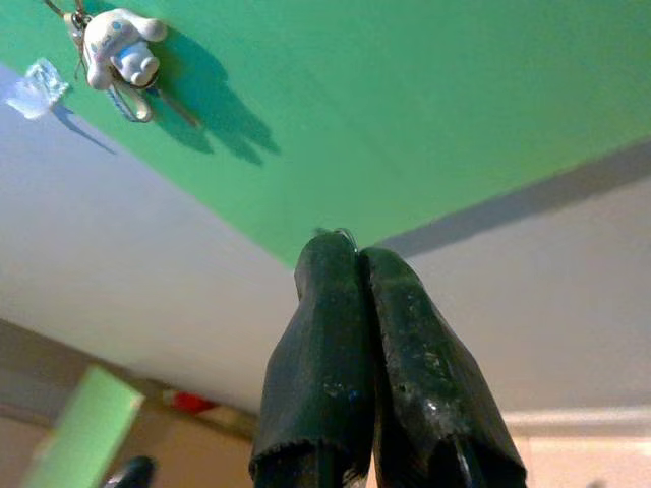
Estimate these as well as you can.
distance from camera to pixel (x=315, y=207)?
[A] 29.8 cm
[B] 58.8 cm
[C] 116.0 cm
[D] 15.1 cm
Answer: A
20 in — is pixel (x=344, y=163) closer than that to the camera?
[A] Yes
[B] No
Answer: A
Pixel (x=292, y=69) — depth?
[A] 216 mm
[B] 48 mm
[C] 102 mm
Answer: A
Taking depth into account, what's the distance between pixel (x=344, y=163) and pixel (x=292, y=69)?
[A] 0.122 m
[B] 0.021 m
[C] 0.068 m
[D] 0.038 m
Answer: C
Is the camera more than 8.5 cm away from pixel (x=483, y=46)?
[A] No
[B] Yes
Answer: B
